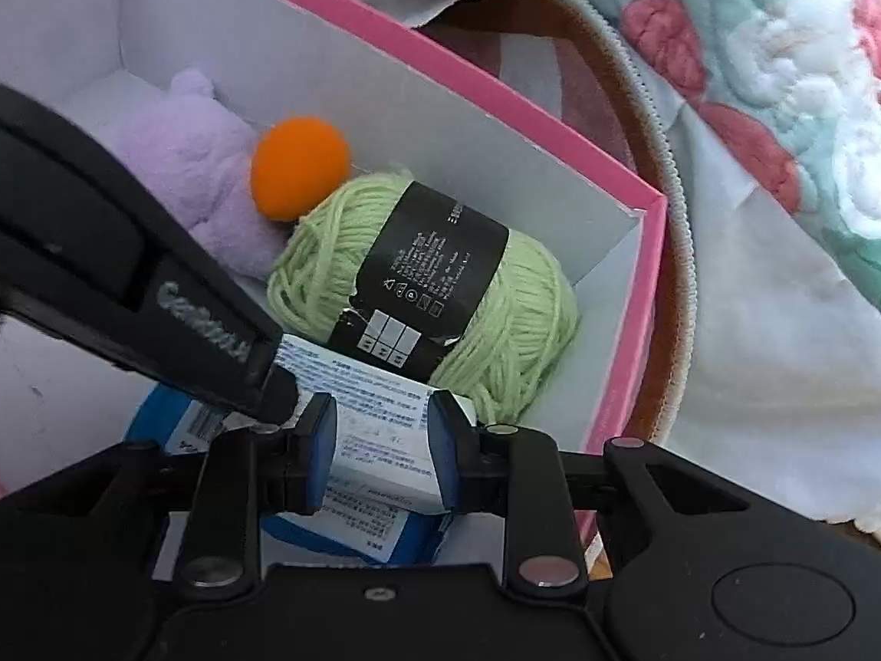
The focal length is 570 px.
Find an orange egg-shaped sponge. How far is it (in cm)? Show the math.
Pixel: (302, 159)
Edge pixels: (254, 200), (338, 130)
Apparent size = sqrt((338 - 254)^2 + (200 - 130)^2) = 109 px
True size ≈ 4.4 cm
Depth = focal length * true size / apparent size = 570 * 4.4 / 109 = 23.0 cm
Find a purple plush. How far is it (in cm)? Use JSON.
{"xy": [187, 148], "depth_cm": 23.2}
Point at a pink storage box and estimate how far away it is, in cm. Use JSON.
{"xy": [84, 17], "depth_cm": 24.6}
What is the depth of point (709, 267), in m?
0.211
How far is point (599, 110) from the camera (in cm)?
23.9
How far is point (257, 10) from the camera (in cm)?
22.8
